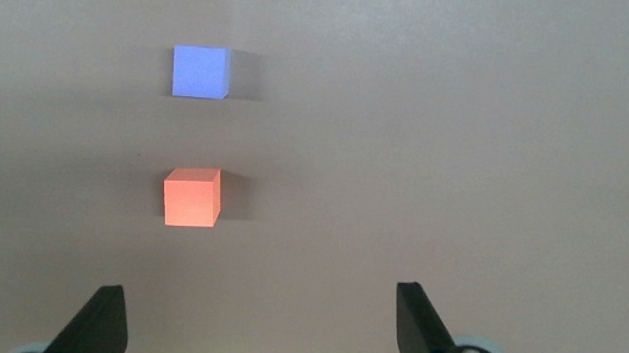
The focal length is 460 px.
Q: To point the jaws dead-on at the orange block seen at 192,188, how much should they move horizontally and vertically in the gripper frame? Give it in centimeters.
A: left: 11.1 / down: 6.9
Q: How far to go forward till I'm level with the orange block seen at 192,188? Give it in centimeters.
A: 41.3
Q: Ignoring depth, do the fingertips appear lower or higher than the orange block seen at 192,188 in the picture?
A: lower
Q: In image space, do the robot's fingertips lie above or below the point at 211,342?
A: above
